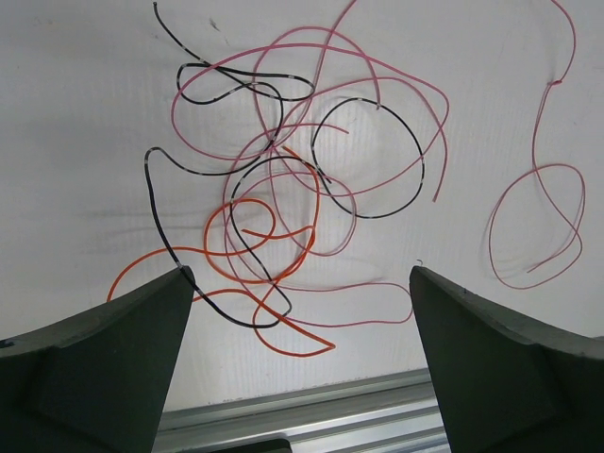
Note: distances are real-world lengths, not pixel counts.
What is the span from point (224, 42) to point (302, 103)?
0.188ft

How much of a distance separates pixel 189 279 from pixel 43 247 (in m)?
0.13

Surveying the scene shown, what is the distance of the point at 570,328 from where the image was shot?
38.4 cm

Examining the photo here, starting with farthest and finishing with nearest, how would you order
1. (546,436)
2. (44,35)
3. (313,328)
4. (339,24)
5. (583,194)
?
(583,194)
(313,328)
(339,24)
(44,35)
(546,436)

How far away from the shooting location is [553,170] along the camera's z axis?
0.31 m

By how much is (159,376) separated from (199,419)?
205 mm

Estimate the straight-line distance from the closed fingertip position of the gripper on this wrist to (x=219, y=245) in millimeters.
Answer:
115

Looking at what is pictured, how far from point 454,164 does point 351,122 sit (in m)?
0.09

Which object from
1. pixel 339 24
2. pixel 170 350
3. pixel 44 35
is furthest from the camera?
pixel 339 24

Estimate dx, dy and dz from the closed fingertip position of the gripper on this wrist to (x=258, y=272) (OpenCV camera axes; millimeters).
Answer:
(-31, 11, 115)

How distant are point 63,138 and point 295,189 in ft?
0.46

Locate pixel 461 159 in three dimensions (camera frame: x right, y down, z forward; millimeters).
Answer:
(119, -56, 280)

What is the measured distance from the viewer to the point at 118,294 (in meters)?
0.24

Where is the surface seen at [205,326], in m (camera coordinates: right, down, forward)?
(-0.071, 0.067, 0.267)

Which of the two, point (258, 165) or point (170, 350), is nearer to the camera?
point (170, 350)

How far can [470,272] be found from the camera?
31.9 cm

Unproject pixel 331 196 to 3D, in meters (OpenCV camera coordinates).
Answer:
(0.019, -0.025, 0.260)

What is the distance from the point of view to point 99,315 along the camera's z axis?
0.09 metres

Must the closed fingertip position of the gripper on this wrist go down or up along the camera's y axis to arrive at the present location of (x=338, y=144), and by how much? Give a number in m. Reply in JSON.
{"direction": "up", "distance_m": 0.076}

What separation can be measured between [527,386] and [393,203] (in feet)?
0.69

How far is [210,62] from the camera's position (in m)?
0.21

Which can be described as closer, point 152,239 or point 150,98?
point 150,98

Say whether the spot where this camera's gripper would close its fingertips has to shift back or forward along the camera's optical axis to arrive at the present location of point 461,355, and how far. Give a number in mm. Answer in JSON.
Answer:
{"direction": "back", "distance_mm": 46}

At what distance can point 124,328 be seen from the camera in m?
0.09

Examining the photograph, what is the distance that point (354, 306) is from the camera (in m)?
0.30

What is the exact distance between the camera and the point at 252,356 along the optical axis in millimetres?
286
